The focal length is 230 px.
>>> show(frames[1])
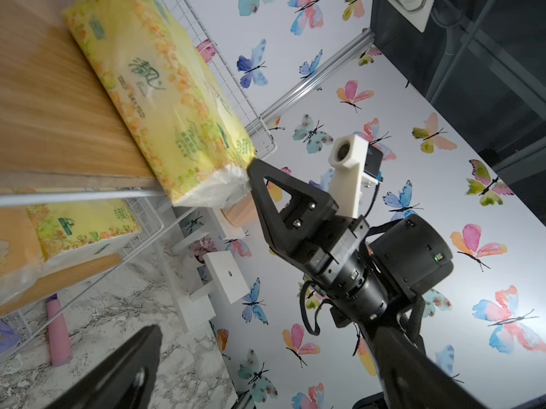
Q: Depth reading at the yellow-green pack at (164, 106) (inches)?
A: 5.0 inches
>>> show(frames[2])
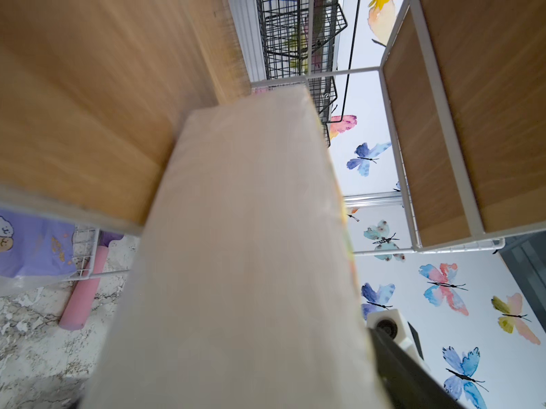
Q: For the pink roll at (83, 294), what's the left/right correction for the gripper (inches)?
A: Left: 9.3 inches
